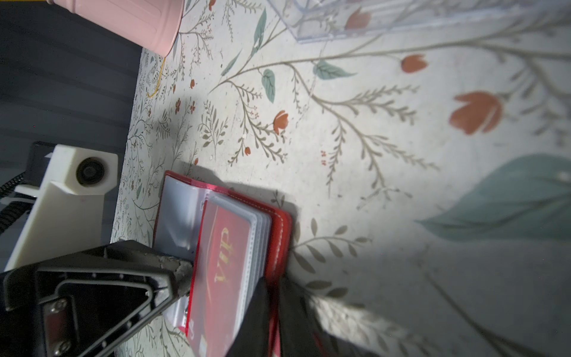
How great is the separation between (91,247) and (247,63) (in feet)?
0.575

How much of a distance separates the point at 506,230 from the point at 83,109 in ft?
1.993

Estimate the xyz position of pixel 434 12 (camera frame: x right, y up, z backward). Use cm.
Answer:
(5.2, 4.9, -6.5)

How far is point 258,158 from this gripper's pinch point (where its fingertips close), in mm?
67

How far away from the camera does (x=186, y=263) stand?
0.133 metres

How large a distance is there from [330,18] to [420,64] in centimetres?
4.9

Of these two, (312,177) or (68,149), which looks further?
(68,149)

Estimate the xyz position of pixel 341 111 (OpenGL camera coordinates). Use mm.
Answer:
(28, 26, -86)

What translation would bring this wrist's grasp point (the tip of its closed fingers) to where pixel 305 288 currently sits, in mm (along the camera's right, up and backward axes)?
(12, 4, 6)

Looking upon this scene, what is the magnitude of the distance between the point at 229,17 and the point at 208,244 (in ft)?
0.544

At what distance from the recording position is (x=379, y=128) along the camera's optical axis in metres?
0.074

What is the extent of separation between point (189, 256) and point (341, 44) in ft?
0.483

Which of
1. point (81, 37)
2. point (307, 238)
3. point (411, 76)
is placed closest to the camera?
point (411, 76)

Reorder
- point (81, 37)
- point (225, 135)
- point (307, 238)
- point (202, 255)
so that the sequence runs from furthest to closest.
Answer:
1. point (81, 37)
2. point (225, 135)
3. point (202, 255)
4. point (307, 238)

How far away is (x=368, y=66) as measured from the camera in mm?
79

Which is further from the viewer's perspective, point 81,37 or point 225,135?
point 81,37

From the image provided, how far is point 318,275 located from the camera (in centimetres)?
8.5

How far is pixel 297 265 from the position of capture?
93mm

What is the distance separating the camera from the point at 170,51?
0.905 feet

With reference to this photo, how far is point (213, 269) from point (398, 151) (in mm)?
102

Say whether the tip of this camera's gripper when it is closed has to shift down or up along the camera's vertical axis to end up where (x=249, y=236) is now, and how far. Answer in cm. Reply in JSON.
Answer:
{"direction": "up", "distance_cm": 2.5}

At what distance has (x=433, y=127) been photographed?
0.205ft

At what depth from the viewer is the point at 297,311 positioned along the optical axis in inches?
2.95

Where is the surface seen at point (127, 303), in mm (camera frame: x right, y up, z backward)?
(-93, -74, -125)

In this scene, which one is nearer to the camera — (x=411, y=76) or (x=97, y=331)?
(x=411, y=76)

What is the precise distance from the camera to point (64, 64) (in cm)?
38.9

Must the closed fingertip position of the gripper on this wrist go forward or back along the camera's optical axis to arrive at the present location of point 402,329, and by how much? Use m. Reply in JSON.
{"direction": "back", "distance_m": 0.032}
